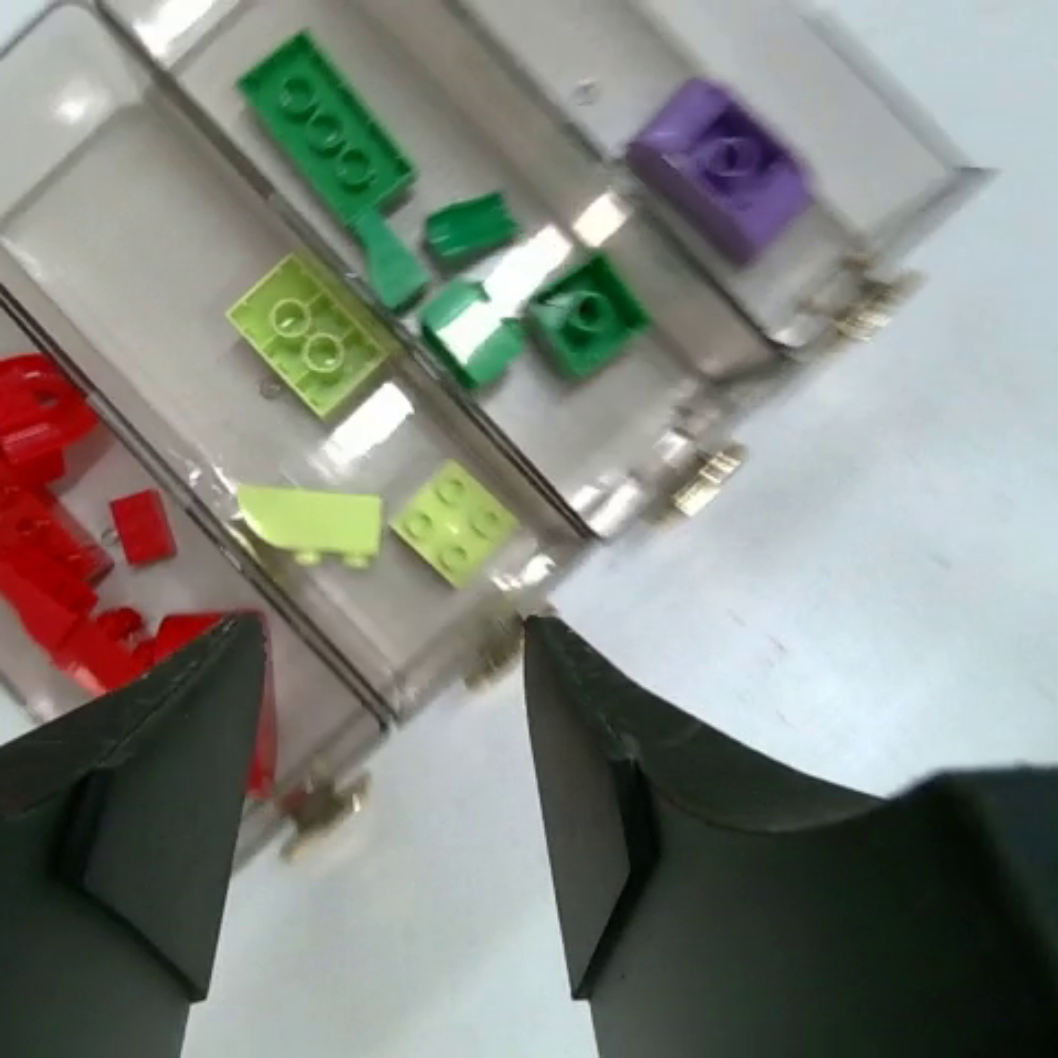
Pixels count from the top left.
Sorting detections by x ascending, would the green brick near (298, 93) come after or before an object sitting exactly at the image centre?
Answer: before
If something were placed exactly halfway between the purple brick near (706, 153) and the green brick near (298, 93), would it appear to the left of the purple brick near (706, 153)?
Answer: yes
